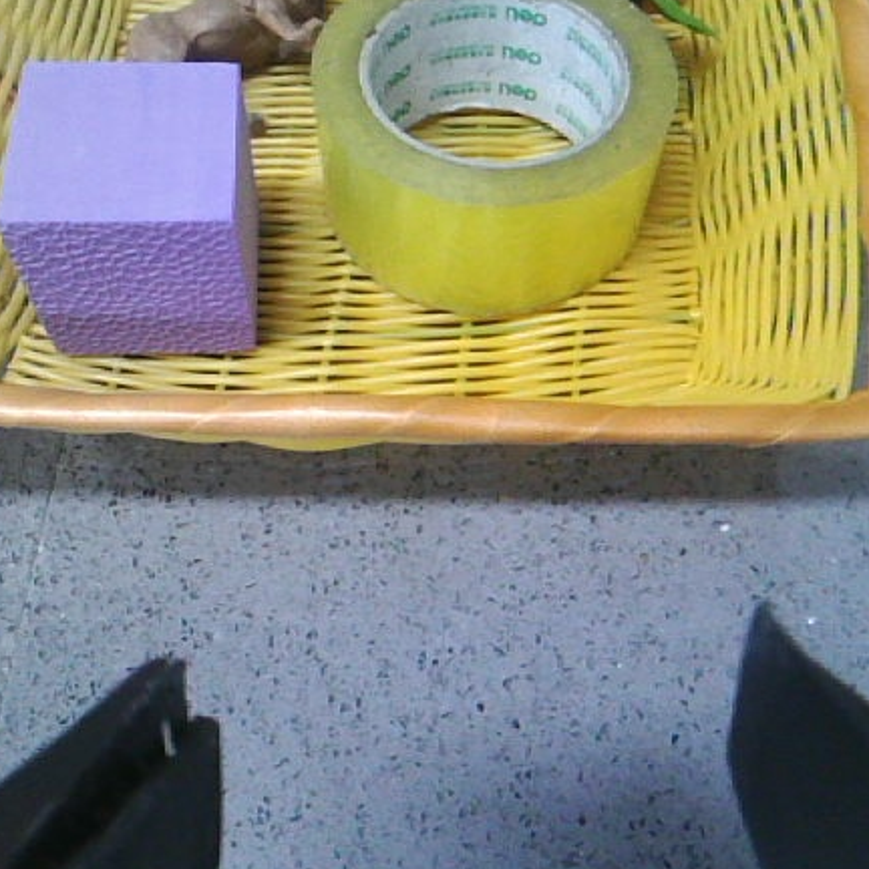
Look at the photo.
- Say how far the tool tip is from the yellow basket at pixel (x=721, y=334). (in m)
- Roughly 0.215 m.
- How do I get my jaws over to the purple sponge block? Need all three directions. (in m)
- Left by 0.086 m, then up by 0.042 m, then forward by 0.164 m.
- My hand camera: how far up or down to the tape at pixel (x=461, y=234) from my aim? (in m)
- Up by 0.029 m.
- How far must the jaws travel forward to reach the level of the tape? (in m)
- Roughly 0.191 m.
